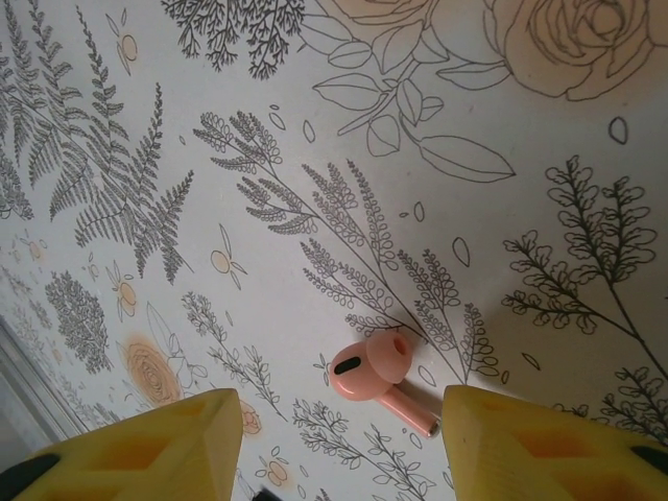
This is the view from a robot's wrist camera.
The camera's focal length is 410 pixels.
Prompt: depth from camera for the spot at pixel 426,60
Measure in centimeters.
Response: Roughly 8.3 centimeters.

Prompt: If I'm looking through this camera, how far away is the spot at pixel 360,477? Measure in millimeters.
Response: Approximately 135 millimeters.

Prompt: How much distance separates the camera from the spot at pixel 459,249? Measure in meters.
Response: The camera is 0.092 meters from the spot at pixel 459,249.

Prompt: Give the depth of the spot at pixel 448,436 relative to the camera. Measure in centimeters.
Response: Estimated at 9.0 centimeters.

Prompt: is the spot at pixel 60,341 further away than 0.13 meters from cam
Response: Yes

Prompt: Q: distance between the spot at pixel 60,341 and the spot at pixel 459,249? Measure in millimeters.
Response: Roughly 247 millimeters.

